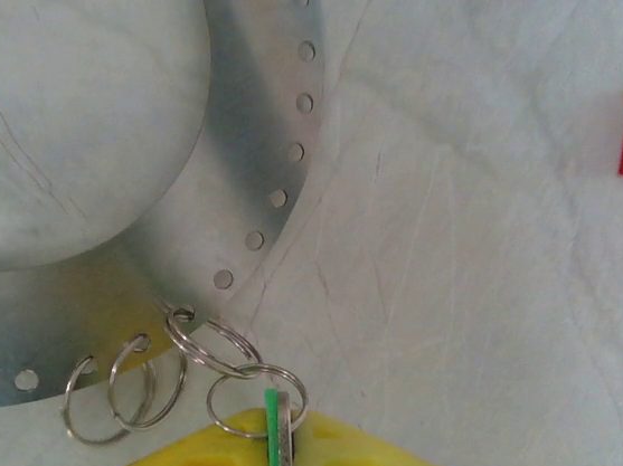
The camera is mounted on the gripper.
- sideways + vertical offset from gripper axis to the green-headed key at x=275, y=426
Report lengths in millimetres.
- 1 millimetre left, 18 millimetres up
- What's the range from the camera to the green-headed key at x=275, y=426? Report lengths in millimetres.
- about 72 millimetres
